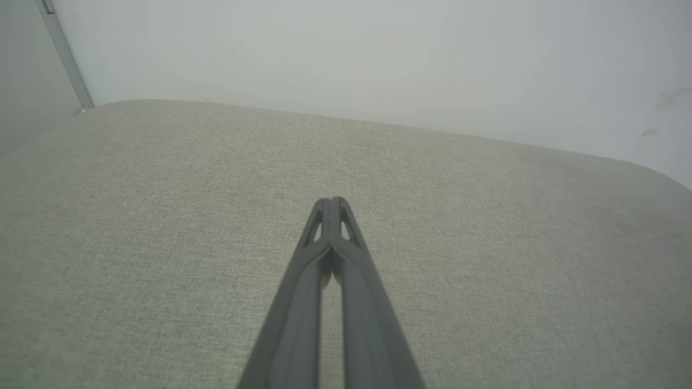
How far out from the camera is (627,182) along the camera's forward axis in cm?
40.4

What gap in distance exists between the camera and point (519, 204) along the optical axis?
309mm

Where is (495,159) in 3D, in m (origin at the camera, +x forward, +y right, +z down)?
(0.394, 0.225, -0.040)

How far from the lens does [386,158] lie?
353mm

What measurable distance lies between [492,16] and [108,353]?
0.700m

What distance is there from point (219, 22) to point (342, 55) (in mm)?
250

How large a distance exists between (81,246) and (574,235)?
459 mm

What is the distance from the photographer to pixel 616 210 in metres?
0.330

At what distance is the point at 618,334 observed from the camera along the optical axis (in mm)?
204

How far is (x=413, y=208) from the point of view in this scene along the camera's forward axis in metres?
0.276

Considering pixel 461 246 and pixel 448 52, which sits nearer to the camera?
pixel 461 246

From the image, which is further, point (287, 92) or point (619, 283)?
point (287, 92)

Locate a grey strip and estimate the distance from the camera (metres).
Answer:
(65, 53), 0.533 metres

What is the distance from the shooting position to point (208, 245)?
0.694ft

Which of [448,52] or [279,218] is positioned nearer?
[279,218]

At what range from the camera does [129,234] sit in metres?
0.210

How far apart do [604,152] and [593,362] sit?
75.0 cm

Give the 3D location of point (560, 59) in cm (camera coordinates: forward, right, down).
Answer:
(54.9, 46.1, -27.0)
